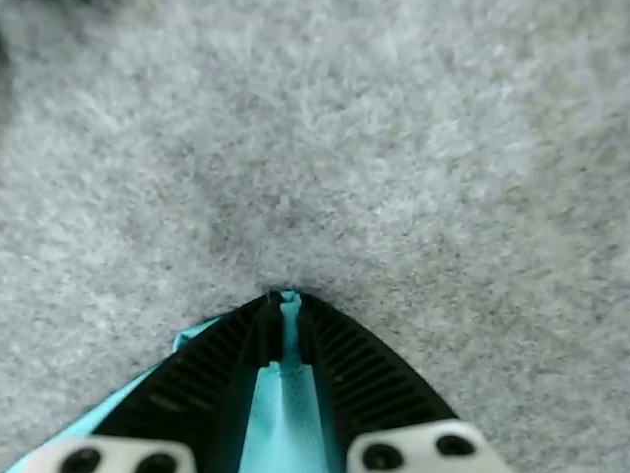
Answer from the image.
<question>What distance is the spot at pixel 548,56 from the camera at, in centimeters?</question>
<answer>about 9.8 cm</answer>
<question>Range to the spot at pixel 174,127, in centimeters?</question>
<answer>about 10.6 cm</answer>
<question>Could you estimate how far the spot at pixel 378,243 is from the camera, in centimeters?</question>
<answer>about 12.2 cm</answer>
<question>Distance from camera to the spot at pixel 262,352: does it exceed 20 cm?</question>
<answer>nope</answer>
